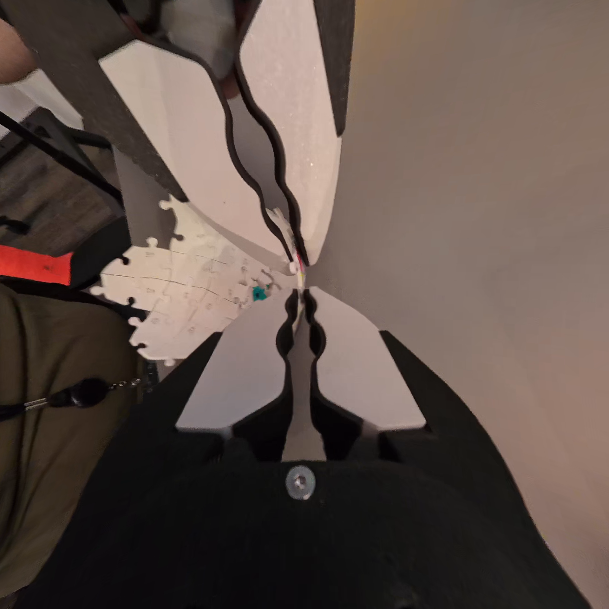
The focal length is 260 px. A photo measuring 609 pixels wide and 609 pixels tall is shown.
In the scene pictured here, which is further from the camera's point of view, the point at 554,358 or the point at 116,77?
the point at 554,358

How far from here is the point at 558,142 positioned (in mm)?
162

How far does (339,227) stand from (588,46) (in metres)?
0.199

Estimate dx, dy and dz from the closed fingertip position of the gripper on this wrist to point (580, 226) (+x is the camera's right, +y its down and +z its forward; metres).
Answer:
(0.159, -0.038, 0.002)

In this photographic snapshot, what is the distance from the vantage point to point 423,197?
0.182 m

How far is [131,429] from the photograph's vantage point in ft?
0.209

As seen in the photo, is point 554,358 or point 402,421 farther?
point 554,358

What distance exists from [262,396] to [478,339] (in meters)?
0.137

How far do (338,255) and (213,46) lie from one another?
0.422ft

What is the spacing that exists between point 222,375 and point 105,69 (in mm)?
93

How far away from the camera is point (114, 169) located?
161.3cm

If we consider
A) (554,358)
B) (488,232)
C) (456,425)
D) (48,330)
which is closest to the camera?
(456,425)

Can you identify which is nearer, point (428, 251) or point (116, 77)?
point (116, 77)

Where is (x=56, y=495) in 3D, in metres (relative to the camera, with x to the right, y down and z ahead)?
(-0.255, 0.196, 0.262)

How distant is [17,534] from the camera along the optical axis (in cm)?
24.5

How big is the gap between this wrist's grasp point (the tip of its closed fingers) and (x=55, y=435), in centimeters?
31.8

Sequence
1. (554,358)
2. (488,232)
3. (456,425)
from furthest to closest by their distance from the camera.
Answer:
(488,232), (554,358), (456,425)

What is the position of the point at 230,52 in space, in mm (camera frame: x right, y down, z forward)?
(-28, -96, 97)

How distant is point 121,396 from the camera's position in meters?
0.321

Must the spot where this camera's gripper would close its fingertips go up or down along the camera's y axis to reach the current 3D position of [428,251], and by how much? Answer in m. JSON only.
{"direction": "up", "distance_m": 0.029}

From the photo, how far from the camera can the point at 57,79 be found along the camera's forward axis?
7.0 centimetres

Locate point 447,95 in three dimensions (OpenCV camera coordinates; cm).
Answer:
(10.9, -15.9, 19.5)

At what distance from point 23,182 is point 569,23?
3066 mm

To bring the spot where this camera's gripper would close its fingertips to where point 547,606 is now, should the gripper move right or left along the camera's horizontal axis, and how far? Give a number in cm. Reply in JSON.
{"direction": "right", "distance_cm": 3.7}

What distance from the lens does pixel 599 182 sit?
14.9 cm

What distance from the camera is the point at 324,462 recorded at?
0.054 m

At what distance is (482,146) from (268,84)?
0.169 metres
